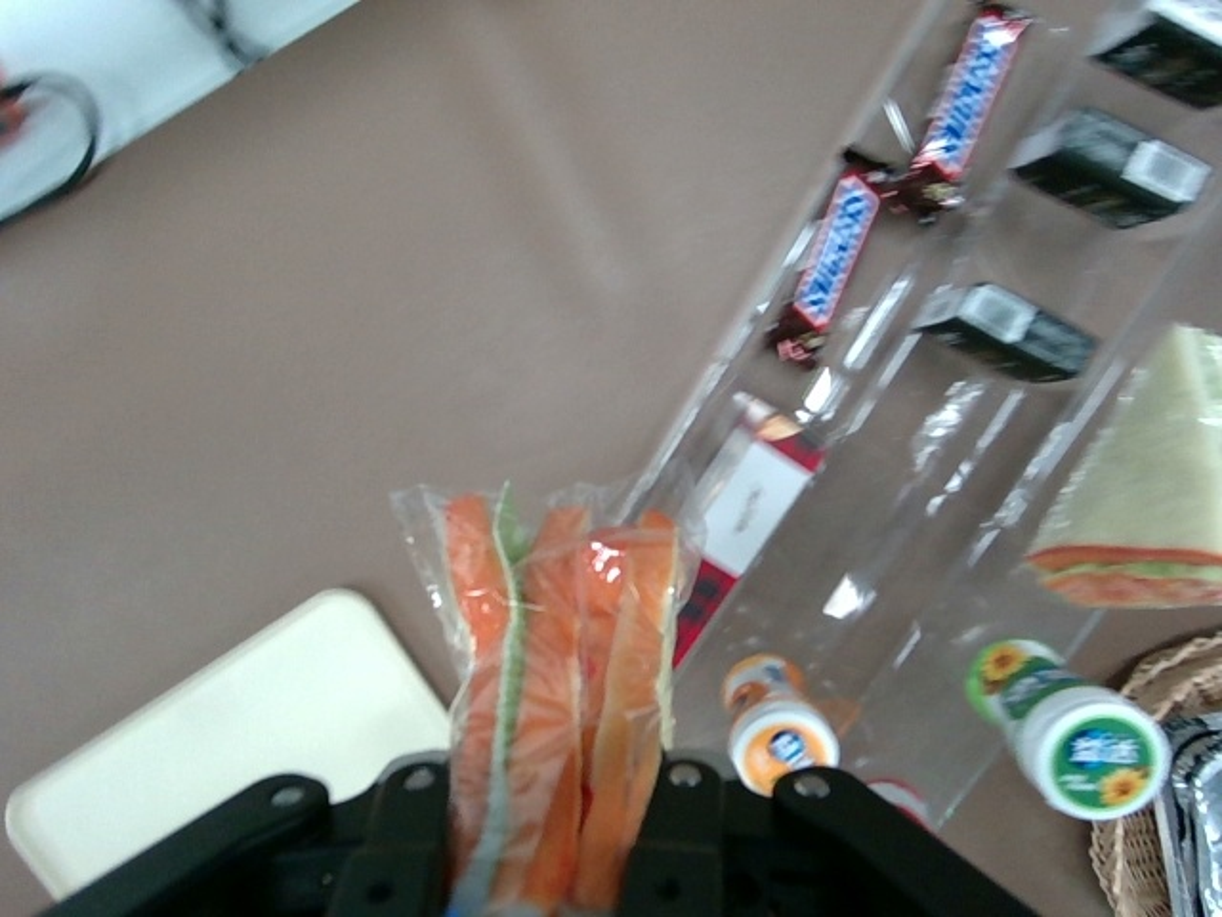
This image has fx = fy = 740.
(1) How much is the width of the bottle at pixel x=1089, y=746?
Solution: Approximately 5.1 centimeters.
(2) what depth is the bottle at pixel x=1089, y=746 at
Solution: Looks like 31.4 centimeters.
